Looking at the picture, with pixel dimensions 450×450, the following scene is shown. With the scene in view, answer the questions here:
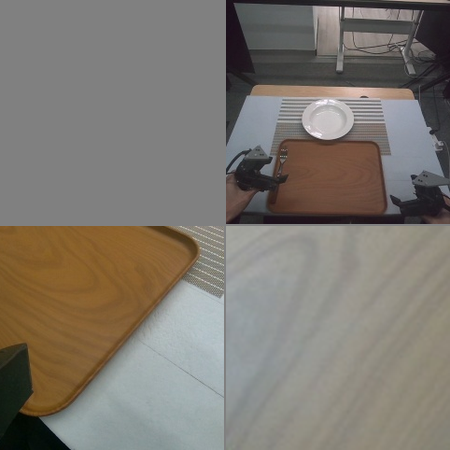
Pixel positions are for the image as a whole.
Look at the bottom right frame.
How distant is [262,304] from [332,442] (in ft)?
0.206

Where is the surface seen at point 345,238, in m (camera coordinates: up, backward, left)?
(0.045, -0.221, -0.003)

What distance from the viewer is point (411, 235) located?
9.16 inches

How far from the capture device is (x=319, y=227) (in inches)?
8.64

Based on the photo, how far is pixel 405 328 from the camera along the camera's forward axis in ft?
0.699

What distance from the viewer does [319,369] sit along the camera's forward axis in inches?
7.64

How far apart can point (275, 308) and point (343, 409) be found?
0.163ft

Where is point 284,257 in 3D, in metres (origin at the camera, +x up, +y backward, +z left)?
(0.035, -0.208, 0.024)

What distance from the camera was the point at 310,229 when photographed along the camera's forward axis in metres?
0.218

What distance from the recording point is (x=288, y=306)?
0.200 meters

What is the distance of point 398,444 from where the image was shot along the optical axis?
0.632 feet

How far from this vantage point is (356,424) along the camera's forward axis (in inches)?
7.50

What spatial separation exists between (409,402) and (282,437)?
5.5 cm

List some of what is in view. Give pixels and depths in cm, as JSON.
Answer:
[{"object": "tray", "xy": [400, 242], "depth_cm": 22.9}]
